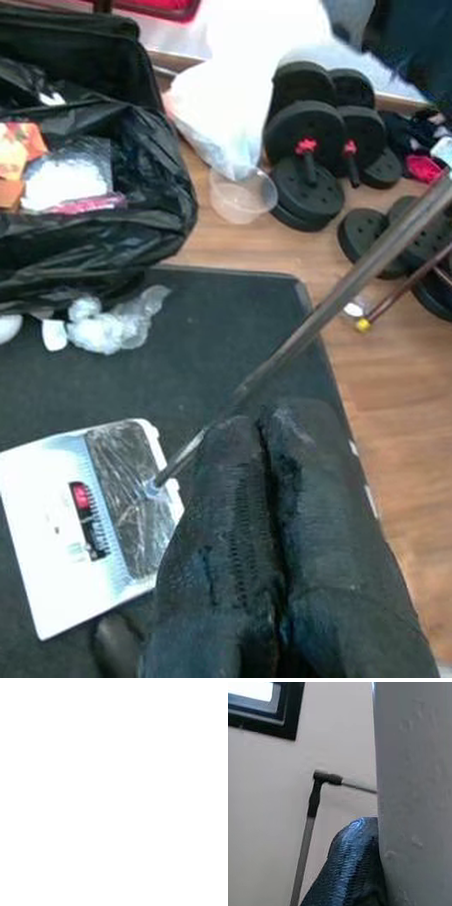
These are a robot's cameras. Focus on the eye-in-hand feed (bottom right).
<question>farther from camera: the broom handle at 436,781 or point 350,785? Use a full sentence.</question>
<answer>Between the broom handle at 436,781 and point 350,785, the greater distance from the camera belongs to point 350,785.</answer>
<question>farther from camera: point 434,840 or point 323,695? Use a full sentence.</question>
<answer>Between point 434,840 and point 323,695, the greater distance from the camera belongs to point 323,695.</answer>
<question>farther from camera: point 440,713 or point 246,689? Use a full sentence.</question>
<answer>Between point 440,713 and point 246,689, the greater distance from the camera belongs to point 246,689.</answer>
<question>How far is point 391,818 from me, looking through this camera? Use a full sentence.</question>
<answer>The range from the camera to point 391,818 is 2.4 inches.</answer>
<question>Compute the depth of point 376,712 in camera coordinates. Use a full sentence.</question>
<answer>In camera coordinates, point 376,712 has a depth of 2.4 inches.</answer>
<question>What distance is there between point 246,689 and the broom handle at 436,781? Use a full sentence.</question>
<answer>A string stretched from point 246,689 to the broom handle at 436,781 would measure 37.5 inches.</answer>
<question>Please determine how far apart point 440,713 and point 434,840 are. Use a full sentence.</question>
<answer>The actual distance between point 440,713 and point 434,840 is close to 0.8 inches.</answer>
